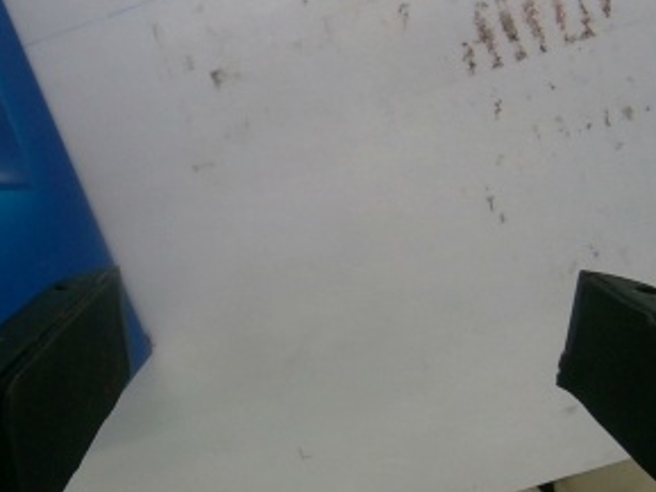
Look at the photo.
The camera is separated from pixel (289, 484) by twenty-seven centimetres.
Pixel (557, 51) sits twenty-four centimetres from the camera.
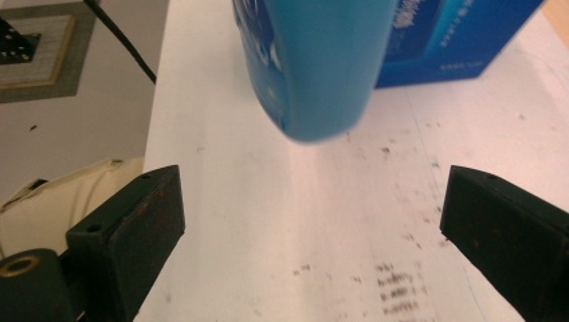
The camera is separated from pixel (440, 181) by twenty-nine centimetres.
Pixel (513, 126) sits thirty-one centimetres from the camera.
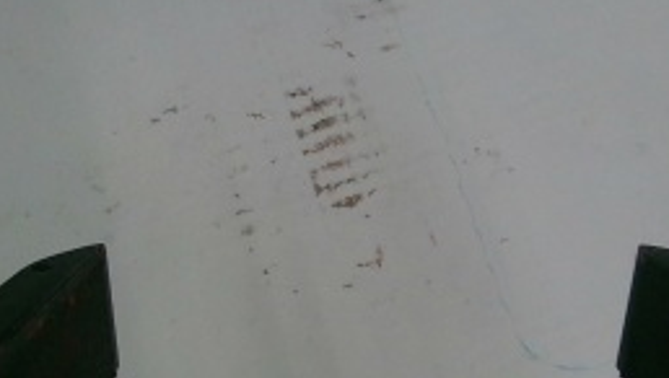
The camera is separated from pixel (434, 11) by thirty-four centimetres.
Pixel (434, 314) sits twenty-eight centimetres from the camera.
